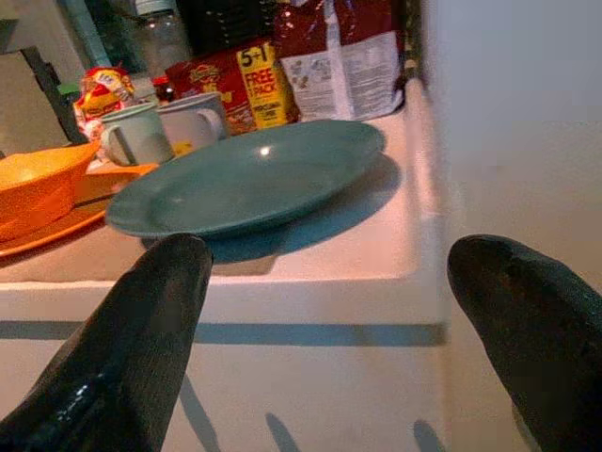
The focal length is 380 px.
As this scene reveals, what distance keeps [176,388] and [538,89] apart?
14.8 cm

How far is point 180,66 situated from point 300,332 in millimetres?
483

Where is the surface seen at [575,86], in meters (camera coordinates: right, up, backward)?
(0.095, 0.047, -0.132)

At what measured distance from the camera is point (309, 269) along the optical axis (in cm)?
22.3

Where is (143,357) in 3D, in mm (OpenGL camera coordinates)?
(-26, -22, -63)

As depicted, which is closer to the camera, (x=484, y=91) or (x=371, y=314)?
(x=484, y=91)

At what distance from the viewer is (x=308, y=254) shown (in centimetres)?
23.5

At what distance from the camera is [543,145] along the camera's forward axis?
5.66 inches

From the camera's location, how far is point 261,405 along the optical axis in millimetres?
282

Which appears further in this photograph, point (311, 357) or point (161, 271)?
point (311, 357)

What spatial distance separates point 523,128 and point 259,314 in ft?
0.538

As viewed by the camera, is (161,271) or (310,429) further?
(310,429)

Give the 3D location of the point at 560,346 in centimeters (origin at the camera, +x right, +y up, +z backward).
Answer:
(4.4, -2.1, -6.5)

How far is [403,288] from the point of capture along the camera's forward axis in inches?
7.63

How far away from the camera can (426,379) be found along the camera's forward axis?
0.738ft

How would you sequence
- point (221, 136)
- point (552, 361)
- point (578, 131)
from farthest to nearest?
point (221, 136) → point (578, 131) → point (552, 361)

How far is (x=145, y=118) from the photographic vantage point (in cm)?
51.3

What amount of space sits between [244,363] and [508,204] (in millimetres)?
192

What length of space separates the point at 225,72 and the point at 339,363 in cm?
44.3

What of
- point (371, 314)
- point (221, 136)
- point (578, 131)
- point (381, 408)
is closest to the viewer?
point (578, 131)

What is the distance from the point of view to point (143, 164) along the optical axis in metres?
0.523

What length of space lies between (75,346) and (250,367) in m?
0.216

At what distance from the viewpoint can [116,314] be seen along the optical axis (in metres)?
0.066
